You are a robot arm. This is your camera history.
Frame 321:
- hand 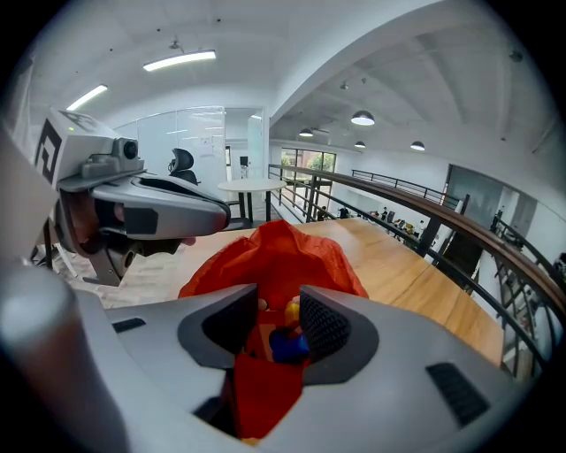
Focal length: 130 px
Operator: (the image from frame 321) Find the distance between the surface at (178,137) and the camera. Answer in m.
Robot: 2.42
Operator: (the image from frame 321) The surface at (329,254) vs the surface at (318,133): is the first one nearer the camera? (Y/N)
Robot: Y
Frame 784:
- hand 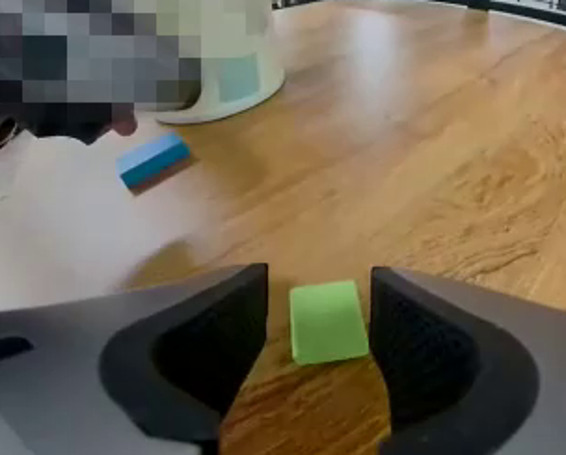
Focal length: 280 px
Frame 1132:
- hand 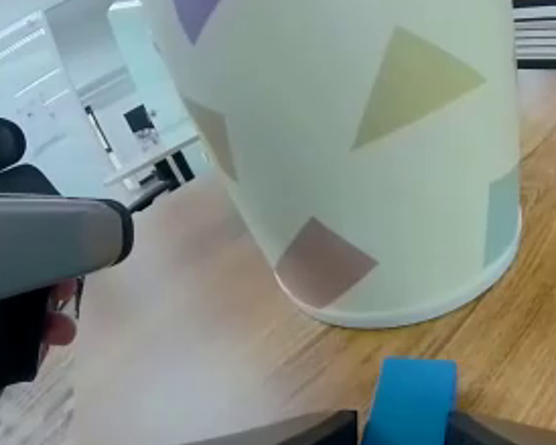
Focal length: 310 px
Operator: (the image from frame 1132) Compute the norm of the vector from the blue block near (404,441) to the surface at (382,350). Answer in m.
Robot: 0.06
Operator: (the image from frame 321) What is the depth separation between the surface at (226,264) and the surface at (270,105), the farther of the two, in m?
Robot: 2.49
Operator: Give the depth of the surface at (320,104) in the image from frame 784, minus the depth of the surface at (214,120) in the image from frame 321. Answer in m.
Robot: -2.24
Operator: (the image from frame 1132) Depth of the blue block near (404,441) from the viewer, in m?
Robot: 0.08
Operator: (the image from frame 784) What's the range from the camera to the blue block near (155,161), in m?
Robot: 0.23
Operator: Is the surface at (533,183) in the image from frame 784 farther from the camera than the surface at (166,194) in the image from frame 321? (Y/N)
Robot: Y
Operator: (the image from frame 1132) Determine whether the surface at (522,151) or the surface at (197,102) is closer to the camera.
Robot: surface at (197,102)
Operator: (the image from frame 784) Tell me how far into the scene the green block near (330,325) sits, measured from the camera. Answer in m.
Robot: 0.13
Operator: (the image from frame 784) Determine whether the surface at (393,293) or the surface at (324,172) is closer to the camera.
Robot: surface at (393,293)
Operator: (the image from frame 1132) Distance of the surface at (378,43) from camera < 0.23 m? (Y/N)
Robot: Y
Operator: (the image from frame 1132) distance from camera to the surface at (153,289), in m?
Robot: 0.33
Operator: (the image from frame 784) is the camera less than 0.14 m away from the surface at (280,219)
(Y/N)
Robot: N
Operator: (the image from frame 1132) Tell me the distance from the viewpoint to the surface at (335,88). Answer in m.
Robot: 0.10
